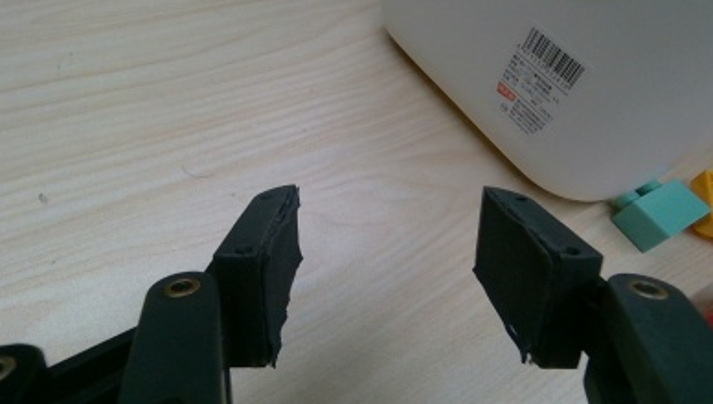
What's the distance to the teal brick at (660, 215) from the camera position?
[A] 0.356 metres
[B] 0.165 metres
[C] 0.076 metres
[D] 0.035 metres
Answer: B
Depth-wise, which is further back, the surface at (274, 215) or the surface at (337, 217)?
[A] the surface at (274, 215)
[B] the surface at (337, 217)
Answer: B
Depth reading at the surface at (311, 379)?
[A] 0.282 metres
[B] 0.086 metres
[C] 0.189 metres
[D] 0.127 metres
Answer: D
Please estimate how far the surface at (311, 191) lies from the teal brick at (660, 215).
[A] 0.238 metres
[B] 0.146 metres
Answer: B
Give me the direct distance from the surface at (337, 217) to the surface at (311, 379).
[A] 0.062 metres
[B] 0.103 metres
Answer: A
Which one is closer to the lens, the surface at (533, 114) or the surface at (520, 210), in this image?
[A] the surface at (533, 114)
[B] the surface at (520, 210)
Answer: B
